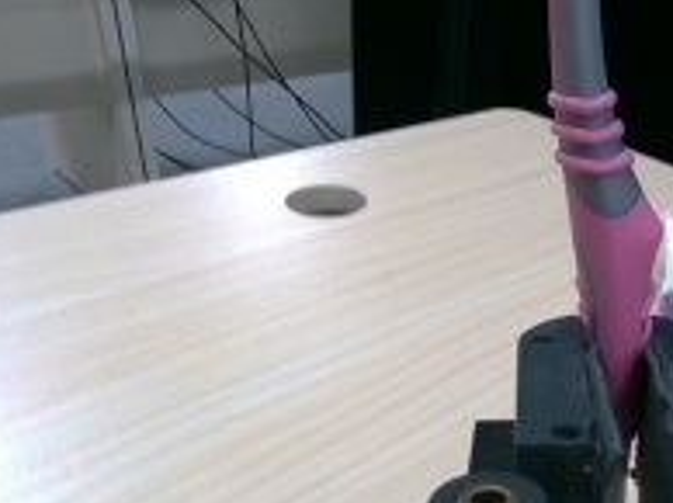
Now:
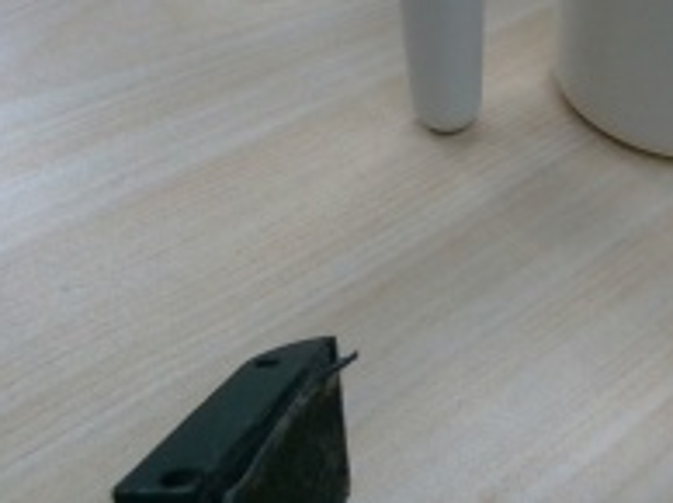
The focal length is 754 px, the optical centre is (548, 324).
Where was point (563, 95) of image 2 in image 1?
out of view
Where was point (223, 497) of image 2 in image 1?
on the gripper
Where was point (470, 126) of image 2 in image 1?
out of view
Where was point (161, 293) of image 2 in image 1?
out of view
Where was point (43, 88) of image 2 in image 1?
out of view
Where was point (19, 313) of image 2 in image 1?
out of view
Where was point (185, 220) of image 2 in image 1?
out of view
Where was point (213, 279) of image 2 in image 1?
out of view
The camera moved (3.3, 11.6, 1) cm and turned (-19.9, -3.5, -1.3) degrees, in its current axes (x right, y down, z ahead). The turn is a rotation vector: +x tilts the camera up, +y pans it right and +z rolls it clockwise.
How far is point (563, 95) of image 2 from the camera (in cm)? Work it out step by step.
Match in image 1: out of view, so can't triangulate
Depth ≈ 20.5 cm
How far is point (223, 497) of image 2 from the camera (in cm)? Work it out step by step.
Match in image 1: it moves with the camera, so can't triangulate
Depth ≈ 6.4 cm
